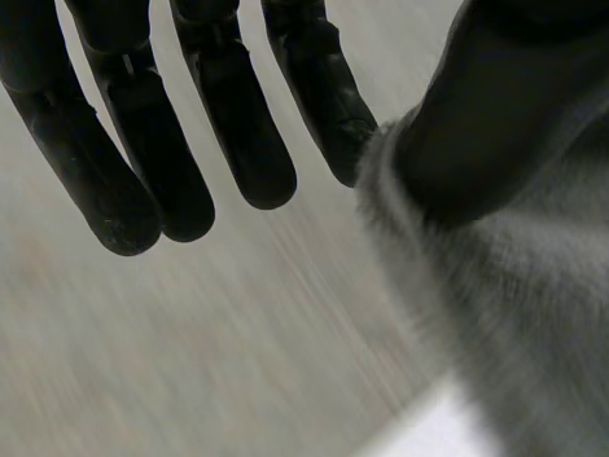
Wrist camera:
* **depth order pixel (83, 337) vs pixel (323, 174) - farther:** Pixel (323, 174).
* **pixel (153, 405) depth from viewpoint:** 21.1 in.
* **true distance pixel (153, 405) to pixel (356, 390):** 9.5 in.
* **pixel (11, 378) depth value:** 19.4 in.
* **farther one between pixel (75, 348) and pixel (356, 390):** Pixel (356, 390).
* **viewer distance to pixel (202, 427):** 21.7 in.
